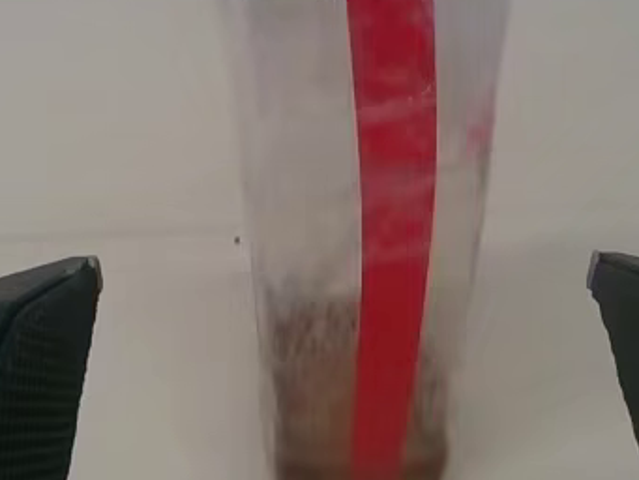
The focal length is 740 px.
1. Does the bottle at x=358, y=139 or point x=396, y=381 sit farther from the camera?
Point x=396, y=381.
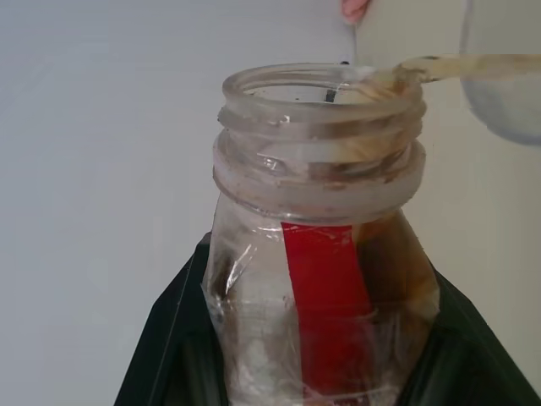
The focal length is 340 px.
2. Does point x=203, y=259 or point x=339, y=36 sit farther from the camera?
Point x=339, y=36.
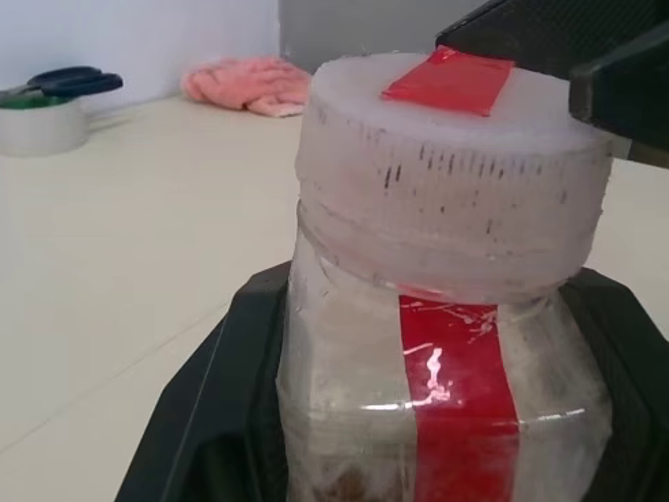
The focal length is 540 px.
3. Does point x=206, y=366 or point x=152, y=359 sit farther from the camera?
Point x=152, y=359.
